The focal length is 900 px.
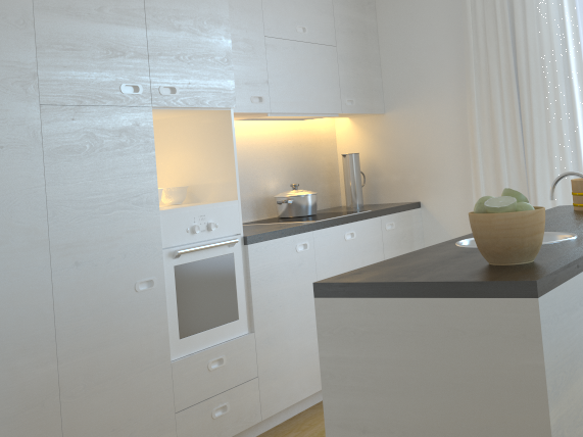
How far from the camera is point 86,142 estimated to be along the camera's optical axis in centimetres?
339

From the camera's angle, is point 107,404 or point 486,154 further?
point 486,154

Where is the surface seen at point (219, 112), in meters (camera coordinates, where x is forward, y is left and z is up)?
(4.25, 0.34, 0.50)

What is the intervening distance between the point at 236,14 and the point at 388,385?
275cm

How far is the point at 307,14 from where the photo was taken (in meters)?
5.20

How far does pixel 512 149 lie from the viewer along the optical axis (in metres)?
5.51

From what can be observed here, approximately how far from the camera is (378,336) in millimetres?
2325

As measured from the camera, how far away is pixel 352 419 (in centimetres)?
239

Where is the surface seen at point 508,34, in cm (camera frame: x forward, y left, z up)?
(543, -134, 113)

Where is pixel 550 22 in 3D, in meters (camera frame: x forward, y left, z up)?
(5.28, -1.56, 1.17)

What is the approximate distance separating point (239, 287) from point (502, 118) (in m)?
2.22

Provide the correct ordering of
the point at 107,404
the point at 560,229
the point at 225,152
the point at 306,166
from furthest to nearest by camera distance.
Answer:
1. the point at 306,166
2. the point at 225,152
3. the point at 107,404
4. the point at 560,229

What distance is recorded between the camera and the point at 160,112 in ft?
13.1

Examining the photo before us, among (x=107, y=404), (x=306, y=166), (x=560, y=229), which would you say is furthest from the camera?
(x=306, y=166)

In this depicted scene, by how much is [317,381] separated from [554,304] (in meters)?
2.66

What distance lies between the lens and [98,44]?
346 centimetres

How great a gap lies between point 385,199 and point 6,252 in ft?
11.1

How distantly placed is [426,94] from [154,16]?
2559 millimetres

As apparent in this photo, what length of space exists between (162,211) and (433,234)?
2.59 meters

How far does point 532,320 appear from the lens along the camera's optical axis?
211cm

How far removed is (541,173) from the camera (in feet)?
17.7

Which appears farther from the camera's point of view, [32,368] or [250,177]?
[250,177]
